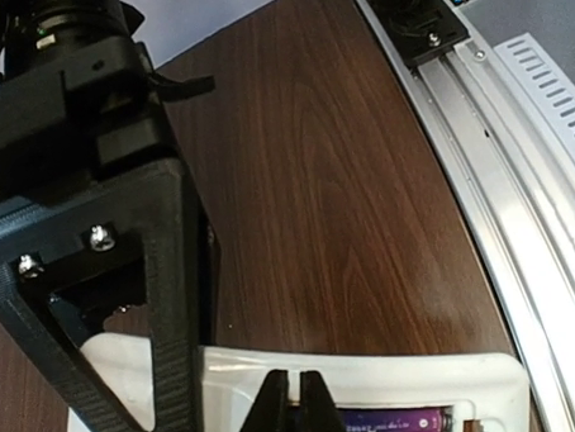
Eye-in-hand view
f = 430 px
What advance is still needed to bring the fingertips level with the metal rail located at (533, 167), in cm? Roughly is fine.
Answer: 19 cm
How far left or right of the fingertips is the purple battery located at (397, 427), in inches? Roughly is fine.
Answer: right by 1 in
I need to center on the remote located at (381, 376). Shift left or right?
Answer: right
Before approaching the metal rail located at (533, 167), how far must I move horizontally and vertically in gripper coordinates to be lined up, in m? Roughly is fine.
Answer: right by 0.17 m, down by 0.03 m
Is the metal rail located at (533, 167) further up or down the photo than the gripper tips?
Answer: up
